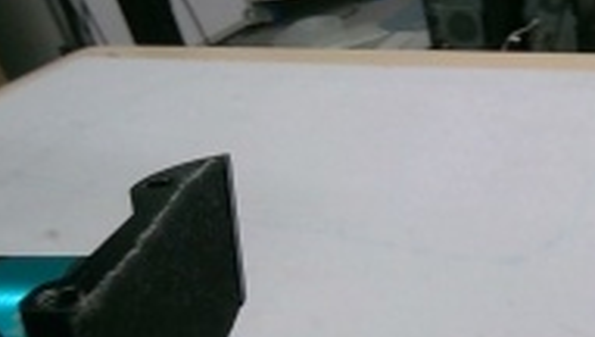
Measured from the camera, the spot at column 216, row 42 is 274.0 centimetres away.
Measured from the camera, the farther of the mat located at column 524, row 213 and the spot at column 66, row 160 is the spot at column 66, row 160.
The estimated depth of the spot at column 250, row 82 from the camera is 58.4 centimetres.
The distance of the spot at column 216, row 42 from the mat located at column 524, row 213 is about 250.5 centimetres.
